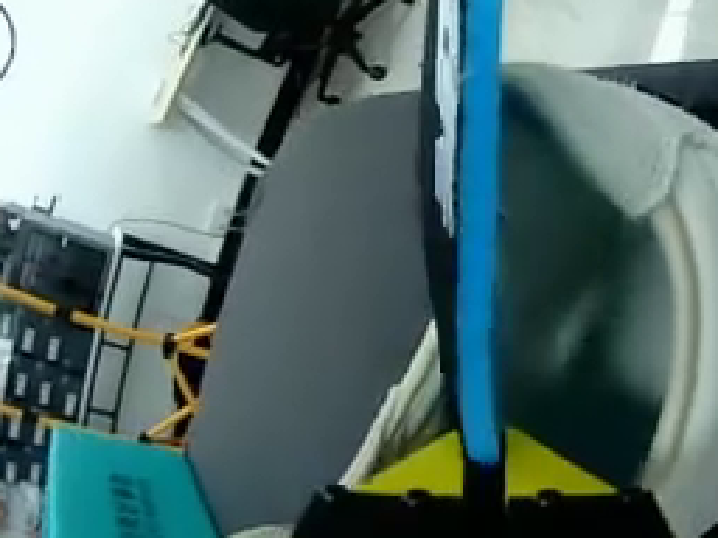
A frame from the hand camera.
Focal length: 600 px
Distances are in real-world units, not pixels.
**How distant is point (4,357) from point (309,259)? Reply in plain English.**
The distance is about 2.55 meters.

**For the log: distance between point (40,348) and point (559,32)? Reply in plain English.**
Close to 2.52 meters.

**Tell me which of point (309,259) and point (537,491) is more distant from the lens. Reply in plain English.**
Point (309,259) is more distant.

